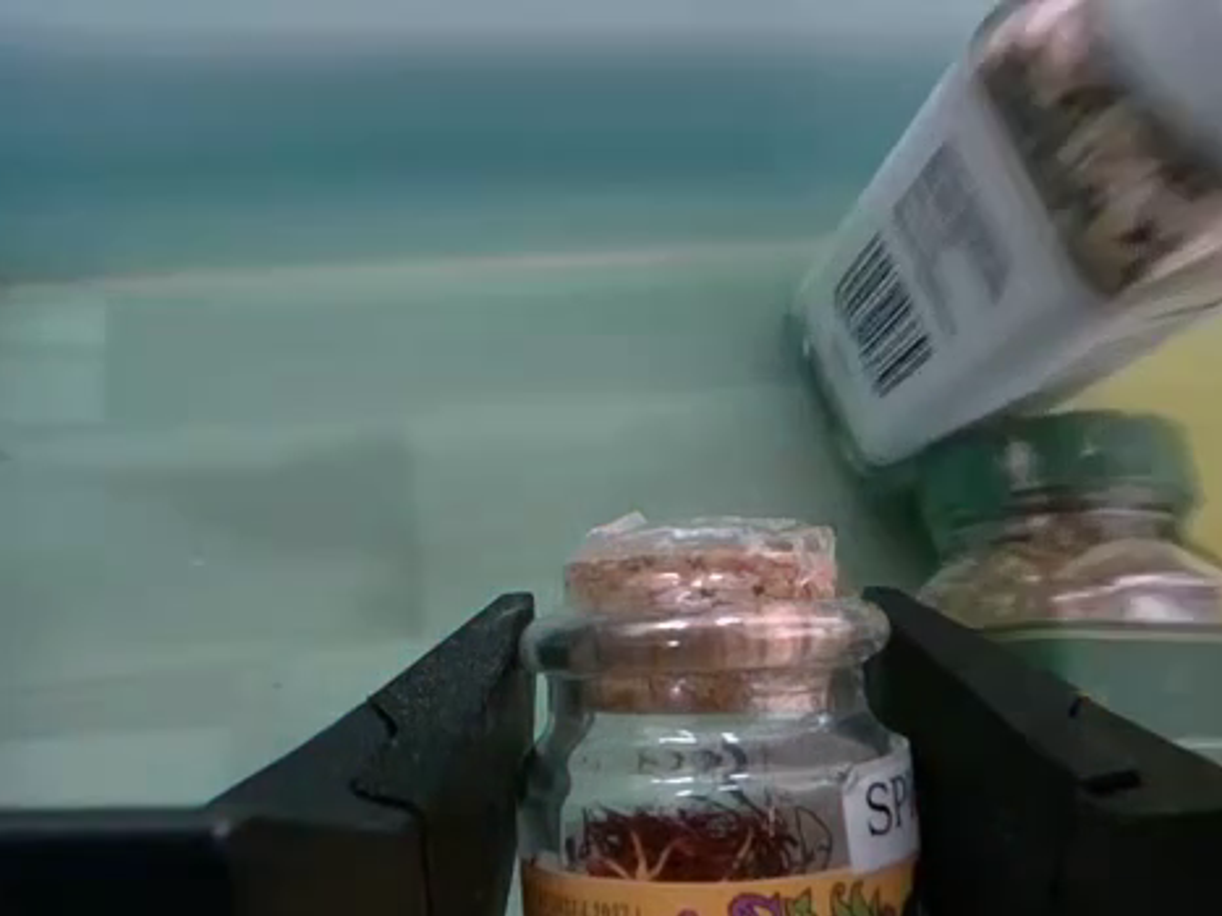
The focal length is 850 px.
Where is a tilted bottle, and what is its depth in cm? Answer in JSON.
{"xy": [1079, 210], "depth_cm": 10.1}
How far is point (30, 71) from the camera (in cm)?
17.0
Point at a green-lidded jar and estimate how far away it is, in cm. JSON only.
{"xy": [1092, 577], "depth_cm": 13.0}
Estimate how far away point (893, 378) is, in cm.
14.5
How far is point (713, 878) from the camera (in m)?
0.07
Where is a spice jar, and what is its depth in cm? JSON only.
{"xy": [707, 721], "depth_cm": 7.5}
